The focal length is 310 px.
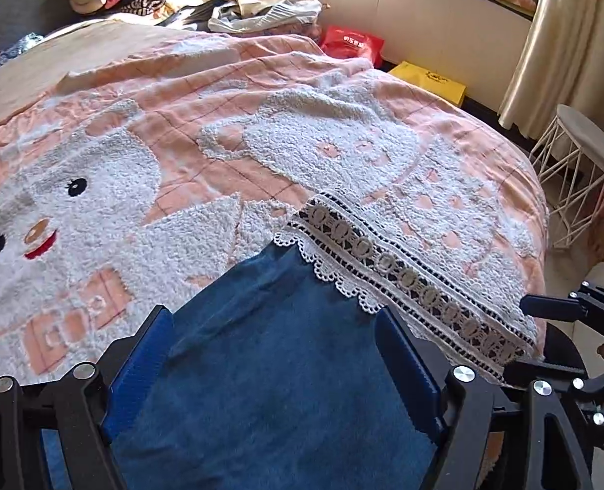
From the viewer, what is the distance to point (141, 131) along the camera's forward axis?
306 millimetres

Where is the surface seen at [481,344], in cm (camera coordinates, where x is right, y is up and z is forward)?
(12.3, -6.8, 17.5)

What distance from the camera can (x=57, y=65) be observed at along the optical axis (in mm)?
538

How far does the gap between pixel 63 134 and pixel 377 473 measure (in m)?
0.504

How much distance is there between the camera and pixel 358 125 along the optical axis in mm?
334

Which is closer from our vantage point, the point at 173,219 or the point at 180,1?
the point at 173,219

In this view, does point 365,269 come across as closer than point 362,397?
No

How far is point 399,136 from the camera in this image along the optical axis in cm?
33.7

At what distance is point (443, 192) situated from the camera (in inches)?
11.03

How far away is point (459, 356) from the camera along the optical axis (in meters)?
0.175

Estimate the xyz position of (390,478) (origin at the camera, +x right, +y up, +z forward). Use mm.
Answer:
(56, -138, 137)

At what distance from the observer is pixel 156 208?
0.249m

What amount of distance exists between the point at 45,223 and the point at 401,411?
1.114 ft

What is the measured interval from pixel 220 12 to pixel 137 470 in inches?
68.67

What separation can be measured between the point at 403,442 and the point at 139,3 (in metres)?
1.705

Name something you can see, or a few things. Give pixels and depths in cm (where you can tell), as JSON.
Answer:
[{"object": "white lace hem", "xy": [412, 284]}, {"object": "peach bear-pattern blanket", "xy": [97, 194], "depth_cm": 25.1}, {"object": "white wire stool", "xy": [582, 164]}]

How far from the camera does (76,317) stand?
7.10 inches

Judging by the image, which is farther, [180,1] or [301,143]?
[180,1]
